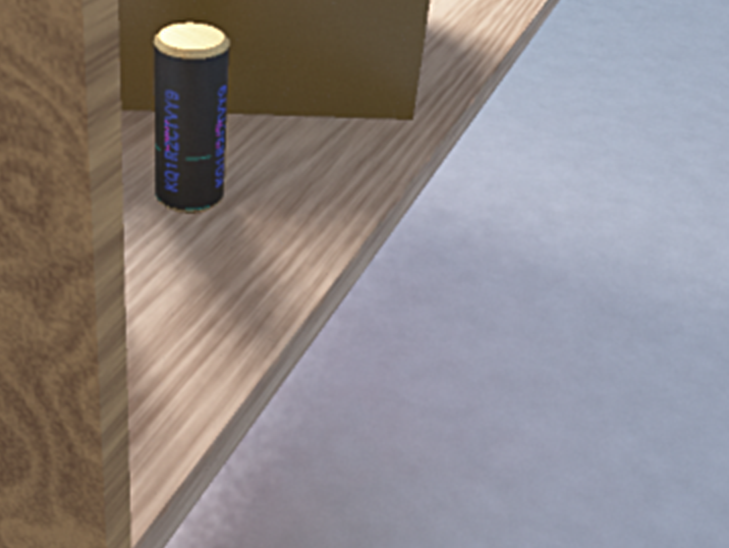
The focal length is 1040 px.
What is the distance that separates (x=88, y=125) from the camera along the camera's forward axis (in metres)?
0.336

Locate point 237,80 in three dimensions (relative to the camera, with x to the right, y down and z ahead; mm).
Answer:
(-111, -169, 890)

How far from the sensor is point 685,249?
7.239 feet

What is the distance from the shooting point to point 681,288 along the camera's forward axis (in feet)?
6.854

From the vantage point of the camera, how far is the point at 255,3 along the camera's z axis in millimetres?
851

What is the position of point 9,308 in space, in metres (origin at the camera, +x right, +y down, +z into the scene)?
(-0.140, 0.014, 0.400)

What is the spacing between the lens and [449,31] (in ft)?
3.651

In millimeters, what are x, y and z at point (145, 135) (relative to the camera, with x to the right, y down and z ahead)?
(-186, -117, 862)

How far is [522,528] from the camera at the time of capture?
5.066ft

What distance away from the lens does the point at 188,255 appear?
2.386 ft

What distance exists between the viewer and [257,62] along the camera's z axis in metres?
0.882

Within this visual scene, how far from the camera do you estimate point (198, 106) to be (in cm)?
71.6
